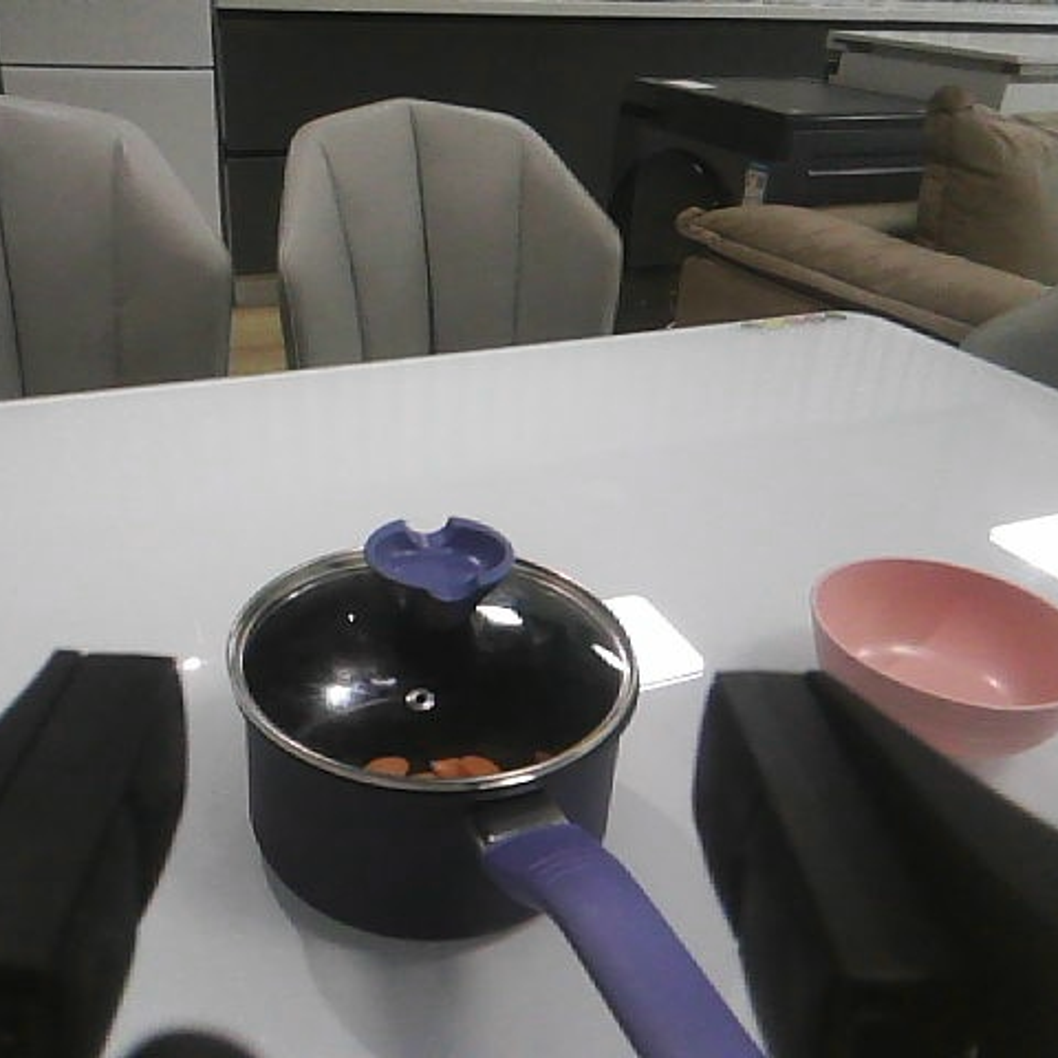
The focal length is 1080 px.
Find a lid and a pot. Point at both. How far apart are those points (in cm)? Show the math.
Lid: pixel (430, 673), depth ≈ 43.5 cm
Pot: pixel (422, 827), depth ≈ 39.2 cm
Offset across the image ≈ 4.8 cm
Depth offset = 43.5 - 39.2 = 4.3 cm
Total distance = sqrt(offset across the image^2 + depth offset^2) = sqrt(4.8^2 + 4.3^2) = 6.4 cm
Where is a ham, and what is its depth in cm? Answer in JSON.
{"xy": [437, 768], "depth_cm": 40.0}
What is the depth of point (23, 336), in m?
1.34
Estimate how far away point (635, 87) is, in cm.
247.4
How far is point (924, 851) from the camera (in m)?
0.08
